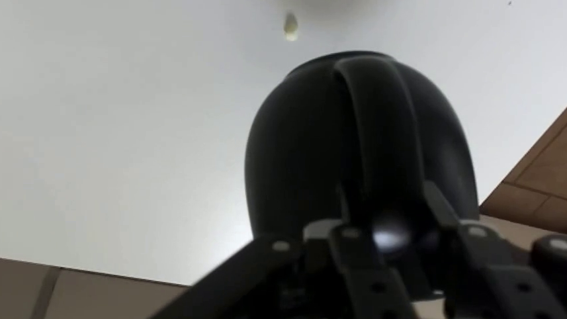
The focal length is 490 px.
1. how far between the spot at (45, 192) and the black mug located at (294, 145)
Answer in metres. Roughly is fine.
0.24
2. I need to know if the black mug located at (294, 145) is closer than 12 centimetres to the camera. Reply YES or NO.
NO
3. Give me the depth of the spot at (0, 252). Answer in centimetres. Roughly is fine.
37
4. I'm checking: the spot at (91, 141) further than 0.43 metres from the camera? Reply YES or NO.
NO
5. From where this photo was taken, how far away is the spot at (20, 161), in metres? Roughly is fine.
0.32
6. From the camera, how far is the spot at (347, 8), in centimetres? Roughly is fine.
27
